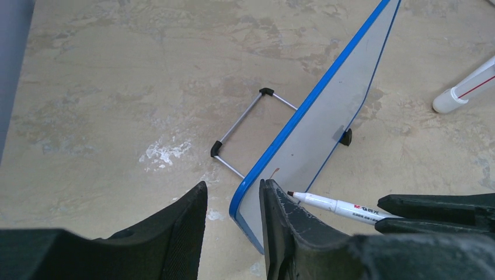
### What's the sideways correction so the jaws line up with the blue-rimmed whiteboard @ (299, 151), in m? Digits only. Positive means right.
0.050

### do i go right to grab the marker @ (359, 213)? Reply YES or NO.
YES

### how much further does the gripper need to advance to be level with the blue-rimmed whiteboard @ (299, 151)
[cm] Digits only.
5.7

